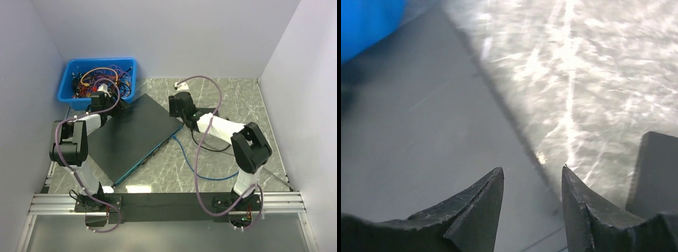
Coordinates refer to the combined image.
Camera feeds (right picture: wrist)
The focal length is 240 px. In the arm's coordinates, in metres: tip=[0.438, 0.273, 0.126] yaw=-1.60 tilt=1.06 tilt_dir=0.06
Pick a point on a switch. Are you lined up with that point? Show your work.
Switch: pixel (414, 139)
Where the gripper would land if lowered straight down: (547, 177)
Offset right in the image ≈ -0.133 m
Offset up in the image ≈ 0.038 m
Image right, in the arm's axes = (cos(yaw), sin(yaw)) = (cos(-1.60), sin(-1.60)) = (-0.029, -1.000)
Image up, in the arm's axes = (-sin(yaw), cos(yaw)) = (1.000, -0.029)
Move = offset right · image right + offset up · image up = -0.133 · (-0.029, -1.000) + 0.038 · (1.000, -0.029) = (0.042, 0.132) m
Target = tip + move = (0.438, 0.273) + (0.042, 0.132) = (0.480, 0.405) m
Length of the move = √(0.042² + 0.132²) = 0.139 m
Lined up (within 0.02 m)? 0.139 ≥ 0.02, so no
